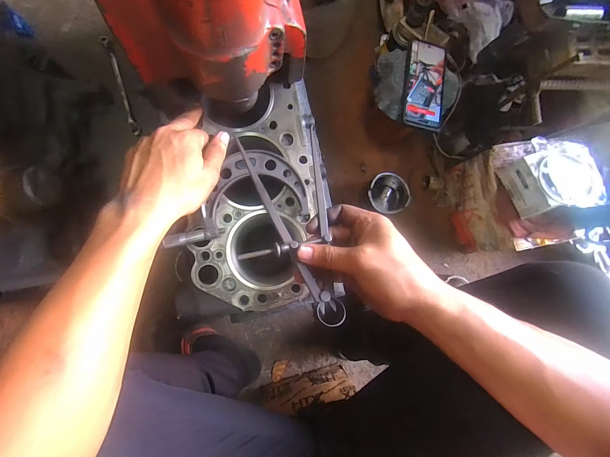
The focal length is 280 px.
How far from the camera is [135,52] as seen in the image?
25.3cm

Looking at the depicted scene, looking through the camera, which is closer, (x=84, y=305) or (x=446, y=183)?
(x=84, y=305)

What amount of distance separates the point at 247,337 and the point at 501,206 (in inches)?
24.26

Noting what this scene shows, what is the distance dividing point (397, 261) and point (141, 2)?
0.28 m

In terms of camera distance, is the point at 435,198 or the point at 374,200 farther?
the point at 435,198

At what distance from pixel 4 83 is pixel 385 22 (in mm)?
852

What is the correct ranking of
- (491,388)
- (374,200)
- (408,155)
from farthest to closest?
(408,155)
(374,200)
(491,388)

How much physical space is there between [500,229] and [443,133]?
25.4cm

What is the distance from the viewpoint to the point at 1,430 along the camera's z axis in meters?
0.17

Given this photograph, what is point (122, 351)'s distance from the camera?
0.806 ft

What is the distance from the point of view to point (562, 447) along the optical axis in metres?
0.25

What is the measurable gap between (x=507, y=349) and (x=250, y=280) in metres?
0.28

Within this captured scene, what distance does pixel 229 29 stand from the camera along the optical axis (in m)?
0.22

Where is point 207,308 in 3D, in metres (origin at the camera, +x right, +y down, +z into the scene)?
(-0.124, 0.101, 0.355)

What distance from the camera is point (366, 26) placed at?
725 millimetres

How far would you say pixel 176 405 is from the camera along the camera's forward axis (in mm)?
304

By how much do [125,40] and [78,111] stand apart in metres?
0.49

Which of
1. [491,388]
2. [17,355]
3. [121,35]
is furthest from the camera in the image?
[491,388]

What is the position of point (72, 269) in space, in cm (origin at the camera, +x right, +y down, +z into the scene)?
(-18.8, 3.4, 22.6)

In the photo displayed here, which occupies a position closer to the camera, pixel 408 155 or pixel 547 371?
pixel 547 371

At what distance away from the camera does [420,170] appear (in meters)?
0.72

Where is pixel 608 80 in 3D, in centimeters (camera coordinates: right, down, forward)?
(51.6, -25.1, 47.6)

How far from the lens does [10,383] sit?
18.3cm
